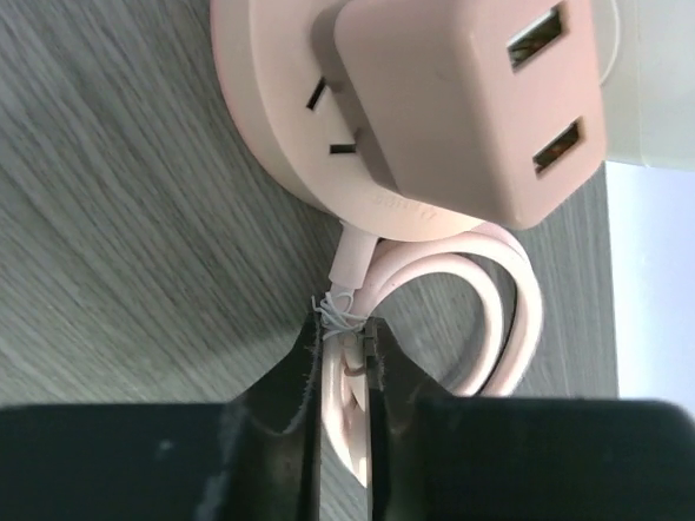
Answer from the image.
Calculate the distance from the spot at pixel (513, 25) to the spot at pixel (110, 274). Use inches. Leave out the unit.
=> 4.2
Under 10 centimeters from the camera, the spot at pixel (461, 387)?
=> No
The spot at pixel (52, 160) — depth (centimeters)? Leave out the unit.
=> 10.5
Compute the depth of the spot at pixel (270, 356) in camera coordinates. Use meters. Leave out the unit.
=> 0.150
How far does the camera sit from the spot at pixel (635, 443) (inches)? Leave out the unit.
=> 1.3
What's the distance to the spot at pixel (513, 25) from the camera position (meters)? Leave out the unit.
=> 0.063
